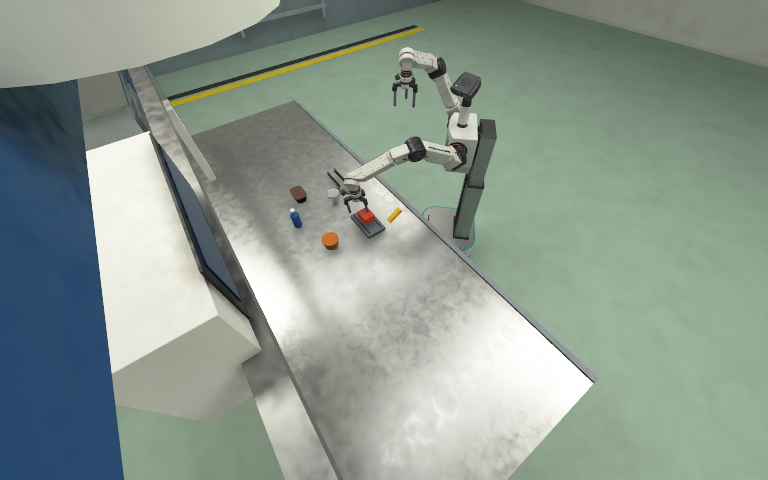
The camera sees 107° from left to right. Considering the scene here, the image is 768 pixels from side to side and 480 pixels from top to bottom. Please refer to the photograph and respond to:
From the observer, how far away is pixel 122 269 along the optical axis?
1.877 feet

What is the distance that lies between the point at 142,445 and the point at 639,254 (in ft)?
14.193

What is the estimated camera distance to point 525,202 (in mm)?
3207

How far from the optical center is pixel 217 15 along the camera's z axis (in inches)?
6.91

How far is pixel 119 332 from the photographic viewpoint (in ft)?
1.621

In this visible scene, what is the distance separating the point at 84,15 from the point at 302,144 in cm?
248.2

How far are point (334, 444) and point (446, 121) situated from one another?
13.575 ft

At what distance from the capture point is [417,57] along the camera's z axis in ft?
5.352

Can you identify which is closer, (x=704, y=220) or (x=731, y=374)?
(x=731, y=374)

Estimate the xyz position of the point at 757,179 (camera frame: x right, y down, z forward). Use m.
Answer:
(4.290, -0.695, 3.323)

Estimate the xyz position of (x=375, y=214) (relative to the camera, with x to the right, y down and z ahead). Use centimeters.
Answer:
(-5.7, -17.2, 194.9)

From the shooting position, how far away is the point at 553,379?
131.0cm

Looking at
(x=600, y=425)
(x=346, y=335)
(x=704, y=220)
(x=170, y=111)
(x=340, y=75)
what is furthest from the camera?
(x=340, y=75)

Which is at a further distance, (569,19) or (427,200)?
(569,19)

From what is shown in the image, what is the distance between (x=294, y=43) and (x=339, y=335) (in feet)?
22.683

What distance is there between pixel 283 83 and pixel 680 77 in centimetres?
673.3

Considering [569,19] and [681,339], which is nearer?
[681,339]

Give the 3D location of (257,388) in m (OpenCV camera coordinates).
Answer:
(-0.274, 0.322, 0.627)

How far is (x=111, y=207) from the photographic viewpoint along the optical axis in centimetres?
67.8

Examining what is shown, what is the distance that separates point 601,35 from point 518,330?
24.943ft

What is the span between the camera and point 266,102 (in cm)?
471.7

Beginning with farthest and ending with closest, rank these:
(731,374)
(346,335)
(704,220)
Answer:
(704,220) > (731,374) > (346,335)

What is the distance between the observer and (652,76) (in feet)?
16.013
